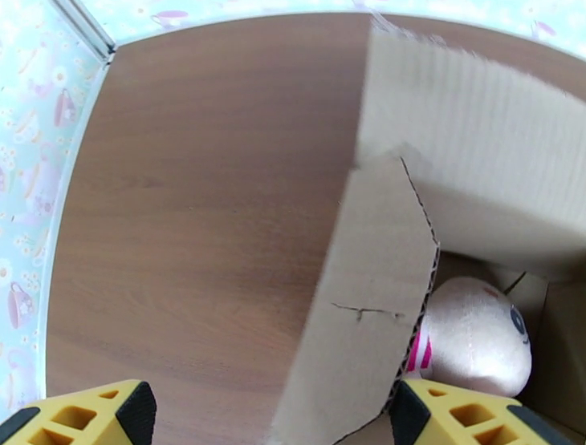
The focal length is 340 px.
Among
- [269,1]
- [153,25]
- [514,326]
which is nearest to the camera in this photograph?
[514,326]

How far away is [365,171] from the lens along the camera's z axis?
16.6cm

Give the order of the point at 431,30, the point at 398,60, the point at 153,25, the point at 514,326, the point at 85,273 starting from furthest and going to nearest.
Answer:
1. the point at 153,25
2. the point at 431,30
3. the point at 85,273
4. the point at 514,326
5. the point at 398,60

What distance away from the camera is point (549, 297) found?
263 mm

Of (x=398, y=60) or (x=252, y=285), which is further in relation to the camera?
(x=252, y=285)

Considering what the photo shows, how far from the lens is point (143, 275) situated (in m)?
0.336

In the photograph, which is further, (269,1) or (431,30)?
(269,1)

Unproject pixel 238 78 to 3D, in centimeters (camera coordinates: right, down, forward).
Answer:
(-6.7, -18.0, 39.1)

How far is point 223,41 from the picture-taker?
1.366ft

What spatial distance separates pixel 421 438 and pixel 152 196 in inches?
14.20

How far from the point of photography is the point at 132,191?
1.207ft

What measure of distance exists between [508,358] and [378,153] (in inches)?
6.43

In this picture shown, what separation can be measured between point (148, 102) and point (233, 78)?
0.122 metres

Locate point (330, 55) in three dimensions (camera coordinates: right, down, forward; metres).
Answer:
(0.048, -0.208, 0.383)

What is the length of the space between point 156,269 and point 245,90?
23.2 centimetres

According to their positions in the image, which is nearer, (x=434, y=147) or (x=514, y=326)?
(x=434, y=147)

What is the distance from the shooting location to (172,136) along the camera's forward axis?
0.380m

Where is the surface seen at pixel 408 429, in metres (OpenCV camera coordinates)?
(0.033, 0.057, 0.076)

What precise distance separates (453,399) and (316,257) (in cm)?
24.8

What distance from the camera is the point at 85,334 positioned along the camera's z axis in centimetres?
32.7

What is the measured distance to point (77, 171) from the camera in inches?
15.50

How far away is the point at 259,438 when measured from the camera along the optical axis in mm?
275

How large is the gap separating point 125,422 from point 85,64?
609mm
